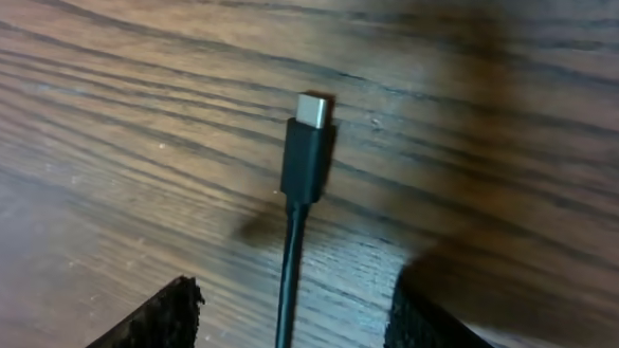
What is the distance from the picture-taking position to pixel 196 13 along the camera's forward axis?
0.297 feet

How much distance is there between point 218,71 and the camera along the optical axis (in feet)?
0.308

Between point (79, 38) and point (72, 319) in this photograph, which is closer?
point (79, 38)

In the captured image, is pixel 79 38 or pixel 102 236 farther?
pixel 102 236

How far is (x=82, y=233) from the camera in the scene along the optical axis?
0.137 m

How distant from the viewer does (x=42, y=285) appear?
0.160 m

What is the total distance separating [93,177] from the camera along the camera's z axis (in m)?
0.124

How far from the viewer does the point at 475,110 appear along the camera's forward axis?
7.7 cm

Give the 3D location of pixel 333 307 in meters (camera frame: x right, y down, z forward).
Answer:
(0.007, 0.041, 0.107)

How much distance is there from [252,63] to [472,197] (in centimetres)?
6.5

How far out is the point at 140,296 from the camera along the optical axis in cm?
13.7

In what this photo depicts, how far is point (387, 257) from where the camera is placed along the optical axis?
0.313 ft

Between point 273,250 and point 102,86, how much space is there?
3.04 inches

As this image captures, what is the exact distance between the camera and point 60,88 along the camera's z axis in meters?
0.116

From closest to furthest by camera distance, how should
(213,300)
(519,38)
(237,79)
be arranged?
(519,38)
(237,79)
(213,300)

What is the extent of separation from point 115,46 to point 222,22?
1.53 inches

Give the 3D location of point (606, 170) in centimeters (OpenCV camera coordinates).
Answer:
(6.2, -0.1, 7.3)

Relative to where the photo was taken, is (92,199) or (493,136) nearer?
(493,136)

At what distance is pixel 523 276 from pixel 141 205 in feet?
0.389

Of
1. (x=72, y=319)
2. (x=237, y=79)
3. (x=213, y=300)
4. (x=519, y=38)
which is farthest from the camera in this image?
(x=72, y=319)

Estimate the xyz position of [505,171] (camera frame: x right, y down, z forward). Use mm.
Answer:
(44, 0, 79)

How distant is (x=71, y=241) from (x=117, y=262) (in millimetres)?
26

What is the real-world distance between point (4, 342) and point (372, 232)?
233mm
